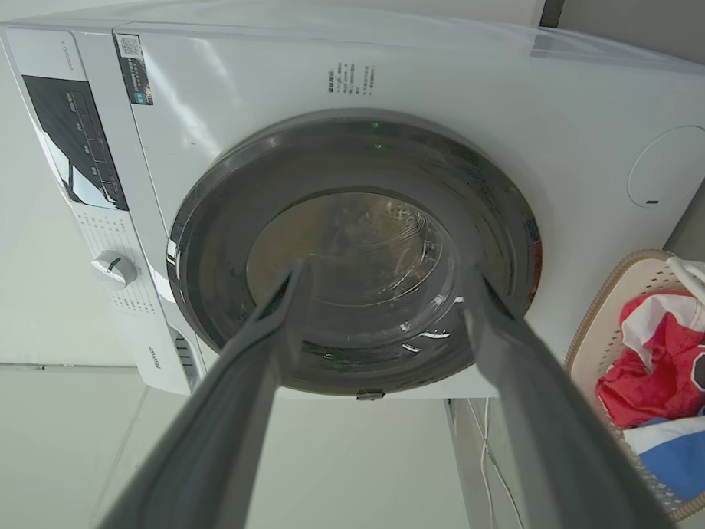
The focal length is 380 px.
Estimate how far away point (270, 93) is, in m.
0.388
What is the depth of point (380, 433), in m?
1.399
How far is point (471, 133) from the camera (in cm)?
42.9
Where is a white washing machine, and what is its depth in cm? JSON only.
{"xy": [401, 146], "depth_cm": 38.6}
